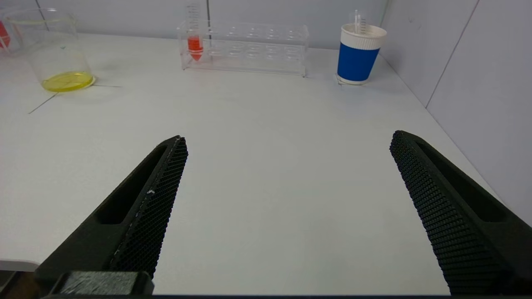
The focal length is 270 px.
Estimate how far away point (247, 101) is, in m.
0.43
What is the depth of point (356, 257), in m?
0.23
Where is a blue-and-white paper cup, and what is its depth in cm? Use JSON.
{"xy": [359, 45], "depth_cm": 44.9}
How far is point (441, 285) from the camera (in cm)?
21.7
